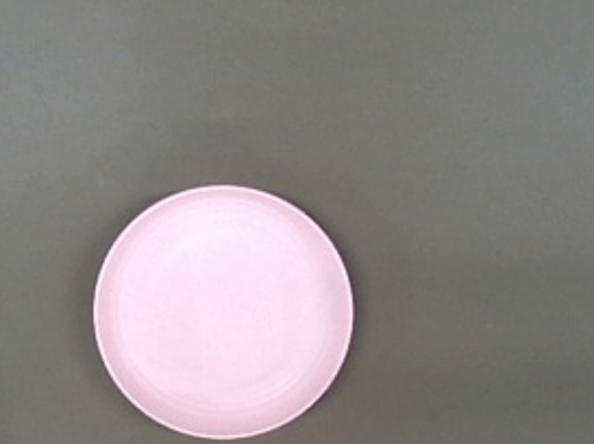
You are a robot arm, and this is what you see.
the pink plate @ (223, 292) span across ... 0.198 m.
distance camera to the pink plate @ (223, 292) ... 0.665 m.
